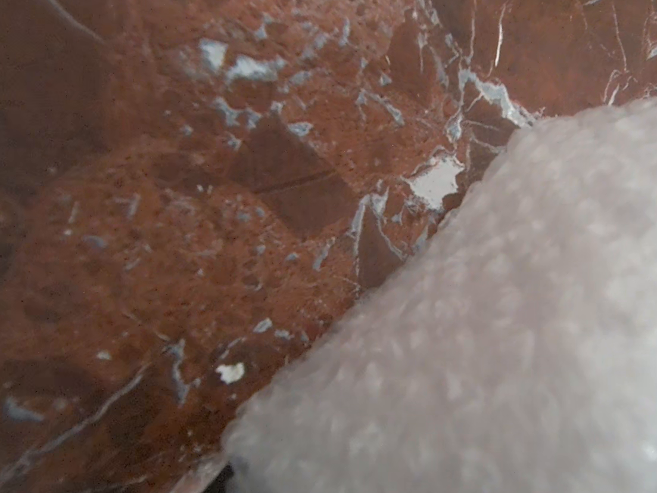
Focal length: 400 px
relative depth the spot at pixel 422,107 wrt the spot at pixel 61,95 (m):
0.028
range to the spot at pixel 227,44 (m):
0.100
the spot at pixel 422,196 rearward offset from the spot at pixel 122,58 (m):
0.030
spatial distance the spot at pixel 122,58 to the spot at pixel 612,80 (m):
0.178
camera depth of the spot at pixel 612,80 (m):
0.150
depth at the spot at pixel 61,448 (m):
0.099
